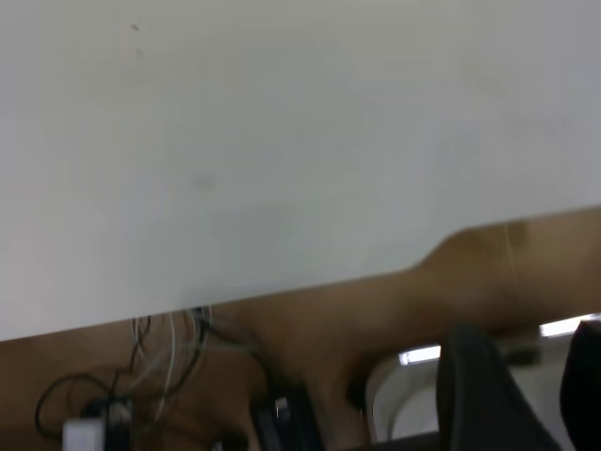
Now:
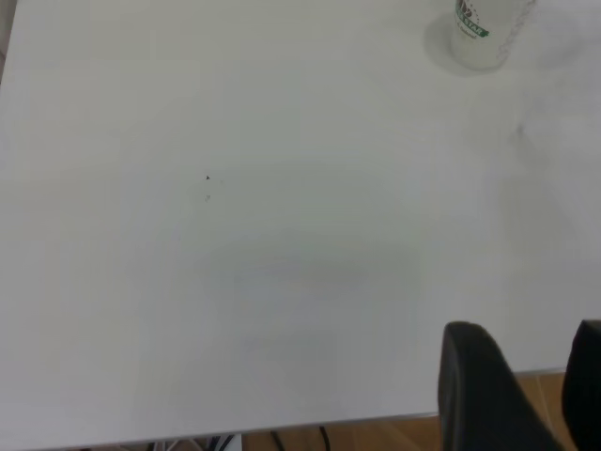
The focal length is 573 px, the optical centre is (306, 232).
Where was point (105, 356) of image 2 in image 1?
[63, 244]
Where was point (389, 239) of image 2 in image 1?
[347, 93]
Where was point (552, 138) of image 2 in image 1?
out of view
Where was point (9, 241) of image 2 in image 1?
out of view
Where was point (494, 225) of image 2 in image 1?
[459, 68]
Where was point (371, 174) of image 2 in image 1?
[324, 13]
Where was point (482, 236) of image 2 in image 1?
[446, 82]
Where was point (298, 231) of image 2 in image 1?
[247, 91]
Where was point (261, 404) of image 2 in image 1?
[229, 278]
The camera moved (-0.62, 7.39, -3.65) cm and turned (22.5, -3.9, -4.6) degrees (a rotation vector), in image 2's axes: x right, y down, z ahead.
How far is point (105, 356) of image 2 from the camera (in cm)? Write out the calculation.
In image 1: (63, 244)
Lens distortion: small
Without the rotation = (63, 244) rotated by (-22.5, 3.9, 4.6) degrees = (81, 459)
Shift in y = 459 - 356 = 103 px
Pixels from centre = 459 - 232 = 227 px
Depth = (focal length * move down - pixels from centre * move ahead) / shift = (573 * 7.39 - 227 * (-3.65)) / 103 = (4234.47 - (-828.55)) / 103 = 5063.02 / 103 = 49.2 cm
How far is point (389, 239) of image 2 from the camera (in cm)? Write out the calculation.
In image 1: (347, 93)
Lens distortion: small
Without the rotation = (347, 93) rotated by (-22.5, 3.9, 4.6) degrees = (388, 326)
Shift in y = 326 - 239 = 87 px
Pixels from centre = 326 - 232 = 94 px
Depth = (focal length * move down - pixels from centre * move ahead) / shift = (573 * 7.39 - 94 * (-3.65)) / 87 = (4234.47 - (-343.1)) / 87 = 4577.57 / 87 = 52.6 cm
